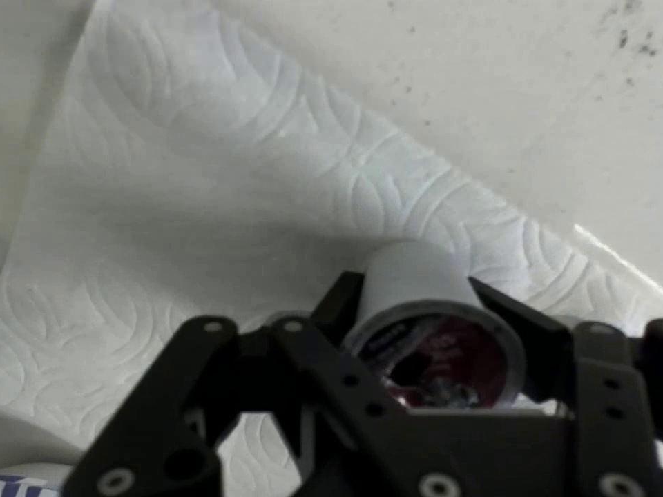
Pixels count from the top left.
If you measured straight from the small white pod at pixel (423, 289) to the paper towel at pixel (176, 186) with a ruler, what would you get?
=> roughly 8.2 cm
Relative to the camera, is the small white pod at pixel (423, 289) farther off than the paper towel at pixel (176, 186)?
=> no
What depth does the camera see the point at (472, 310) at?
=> roughly 12.7 cm
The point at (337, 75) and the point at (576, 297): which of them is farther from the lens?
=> the point at (576, 297)
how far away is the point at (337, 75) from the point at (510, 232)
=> roughly 7.1 cm
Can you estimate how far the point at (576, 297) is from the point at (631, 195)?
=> roughly 3.6 cm
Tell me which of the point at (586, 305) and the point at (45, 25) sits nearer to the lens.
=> the point at (45, 25)
